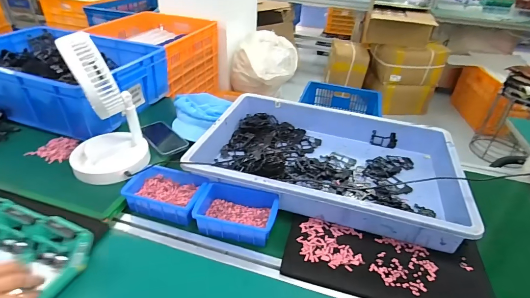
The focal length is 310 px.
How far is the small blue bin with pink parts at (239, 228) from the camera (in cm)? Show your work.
Opposite edges: (194, 204), (275, 221)
Actual size: about 16.0 cm
Apparent size = sqrt((275 - 194)^2 + (221 - 204)^2) = 83 px
Depth = focal length * actual size / apparent size = 310 * 16.0 / 83 = 59.8 cm
